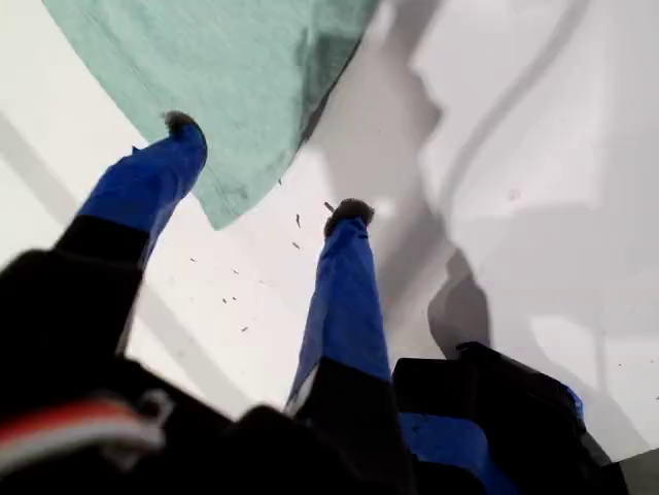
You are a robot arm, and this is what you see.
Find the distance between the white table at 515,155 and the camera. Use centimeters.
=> 25.1 centimeters
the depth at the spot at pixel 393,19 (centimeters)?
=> 24.4 centimeters
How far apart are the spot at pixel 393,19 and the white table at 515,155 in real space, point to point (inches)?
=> 3.5 inches
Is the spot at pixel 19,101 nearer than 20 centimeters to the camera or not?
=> no
